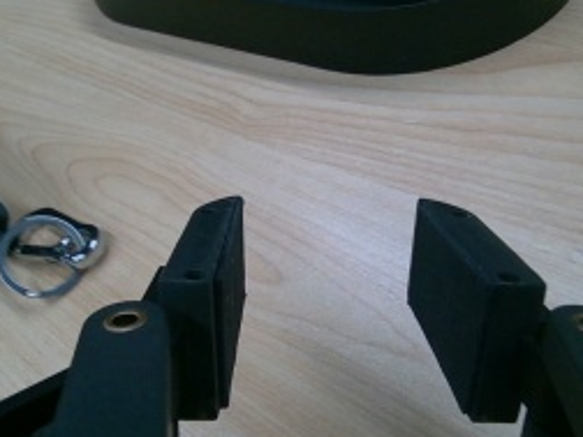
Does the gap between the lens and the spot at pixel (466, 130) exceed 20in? No
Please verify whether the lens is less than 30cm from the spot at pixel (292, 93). Yes
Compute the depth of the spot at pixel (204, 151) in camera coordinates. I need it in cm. 20.7cm
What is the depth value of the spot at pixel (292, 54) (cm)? 22.2cm
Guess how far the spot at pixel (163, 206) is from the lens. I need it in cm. 19.4cm
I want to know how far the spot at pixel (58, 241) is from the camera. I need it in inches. 7.5in
